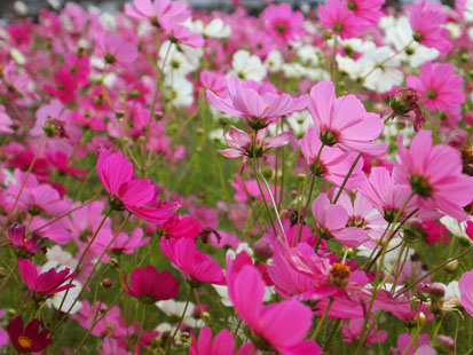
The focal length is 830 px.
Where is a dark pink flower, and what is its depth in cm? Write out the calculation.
Pixel: (435, 176)
Edges: (402, 146), (466, 218)
Size in pixels = sqrt((466 - 402)**2 + (218 - 146)**2) = 96 px
True size ~ 6.5 cm
Distance from the camera = focal length * true size / size in pixels = 830 * 6.5 / 96 = 56.2 cm
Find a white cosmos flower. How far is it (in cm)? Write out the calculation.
Pixel: (179, 312)
Edges: (157, 301), (204, 324)
Size in pixels = sqrt((204 - 157)**2 + (324 - 301)**2) = 52 px
True size ~ 6.0 cm
Distance from the camera = focal length * true size / size in pixels = 830 * 6.0 / 52 = 95.8 cm
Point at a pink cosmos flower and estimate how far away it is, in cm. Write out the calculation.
Pixel: (255, 104)
Edges: (207, 97), (304, 108)
Size in pixels = sqrt((304 - 207)**2 + (108 - 97)**2) = 98 px
True size ~ 7.3 cm
Distance from the camera = focal length * true size / size in pixels = 830 * 7.3 / 98 = 61.8 cm
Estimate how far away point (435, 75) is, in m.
0.952
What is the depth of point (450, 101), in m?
0.957
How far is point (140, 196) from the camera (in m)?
0.636
